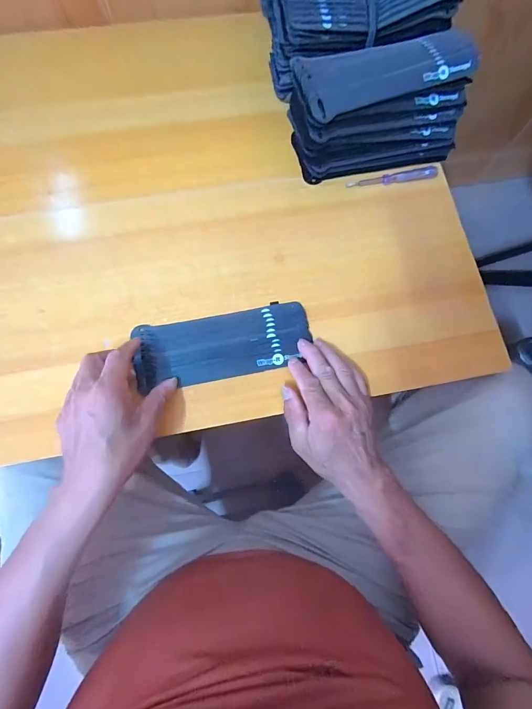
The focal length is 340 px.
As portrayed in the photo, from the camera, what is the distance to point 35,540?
0.908ft

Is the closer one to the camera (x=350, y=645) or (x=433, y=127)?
(x=350, y=645)

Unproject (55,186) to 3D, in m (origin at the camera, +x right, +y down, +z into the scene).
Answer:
(-0.275, -0.219, 0.443)

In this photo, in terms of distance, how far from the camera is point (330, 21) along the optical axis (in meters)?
0.379

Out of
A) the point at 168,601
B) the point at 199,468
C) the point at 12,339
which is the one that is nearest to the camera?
the point at 168,601

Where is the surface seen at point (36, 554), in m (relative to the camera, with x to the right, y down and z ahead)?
(-0.185, 0.161, 0.272)

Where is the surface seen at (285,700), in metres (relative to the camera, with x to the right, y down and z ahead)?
(0.013, 0.236, 0.230)

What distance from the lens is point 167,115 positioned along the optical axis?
0.478 meters

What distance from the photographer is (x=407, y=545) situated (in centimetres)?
33.5

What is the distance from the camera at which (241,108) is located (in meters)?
0.489

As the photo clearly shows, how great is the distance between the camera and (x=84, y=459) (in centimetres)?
29.2

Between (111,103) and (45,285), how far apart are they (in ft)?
0.938

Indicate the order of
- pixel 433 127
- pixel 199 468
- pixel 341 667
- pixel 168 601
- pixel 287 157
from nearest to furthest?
pixel 341 667 → pixel 168 601 → pixel 433 127 → pixel 287 157 → pixel 199 468

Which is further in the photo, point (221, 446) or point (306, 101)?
point (221, 446)

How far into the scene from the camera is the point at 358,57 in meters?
0.387

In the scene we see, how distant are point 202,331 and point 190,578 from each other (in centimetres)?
26.1

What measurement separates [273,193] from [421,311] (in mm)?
241

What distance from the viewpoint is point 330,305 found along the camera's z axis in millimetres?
409

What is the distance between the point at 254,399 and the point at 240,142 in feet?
1.238

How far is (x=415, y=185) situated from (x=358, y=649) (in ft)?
1.604

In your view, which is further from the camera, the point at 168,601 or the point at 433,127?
the point at 433,127

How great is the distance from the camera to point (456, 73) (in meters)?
0.378

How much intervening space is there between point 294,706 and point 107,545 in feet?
0.811
